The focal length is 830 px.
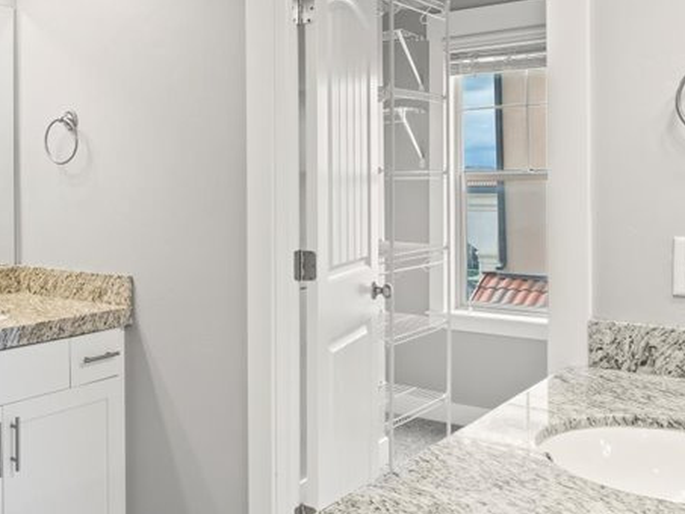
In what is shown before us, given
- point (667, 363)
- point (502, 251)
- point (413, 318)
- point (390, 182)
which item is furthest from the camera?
point (502, 251)

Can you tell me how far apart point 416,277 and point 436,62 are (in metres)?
1.07

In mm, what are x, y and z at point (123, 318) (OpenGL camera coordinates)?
(-704, -199, -2606)

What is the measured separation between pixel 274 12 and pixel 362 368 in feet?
4.03

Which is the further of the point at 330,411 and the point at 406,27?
the point at 406,27

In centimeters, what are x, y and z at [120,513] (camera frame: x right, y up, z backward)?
(-72, -83, -266)

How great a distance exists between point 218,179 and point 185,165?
0.44 feet

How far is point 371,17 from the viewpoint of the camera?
9.48 ft

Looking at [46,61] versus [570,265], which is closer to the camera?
[570,265]

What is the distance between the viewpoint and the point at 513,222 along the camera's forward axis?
444cm

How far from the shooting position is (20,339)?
220 cm

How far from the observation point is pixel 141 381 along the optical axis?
2.64 metres

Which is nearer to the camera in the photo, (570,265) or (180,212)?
(570,265)

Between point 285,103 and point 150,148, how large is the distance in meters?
0.49

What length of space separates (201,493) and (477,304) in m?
2.27

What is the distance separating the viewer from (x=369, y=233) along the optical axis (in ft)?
9.55

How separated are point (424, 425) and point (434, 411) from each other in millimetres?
160

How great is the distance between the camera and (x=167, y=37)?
2.49 m

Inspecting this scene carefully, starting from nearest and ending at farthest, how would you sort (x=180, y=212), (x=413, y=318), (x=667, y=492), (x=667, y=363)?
(x=667, y=492)
(x=667, y=363)
(x=180, y=212)
(x=413, y=318)

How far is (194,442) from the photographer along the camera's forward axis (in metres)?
2.55

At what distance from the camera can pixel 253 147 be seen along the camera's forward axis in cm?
234

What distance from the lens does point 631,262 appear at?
75.5 inches

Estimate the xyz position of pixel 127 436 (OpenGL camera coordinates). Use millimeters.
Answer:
(-705, -587, -2682)
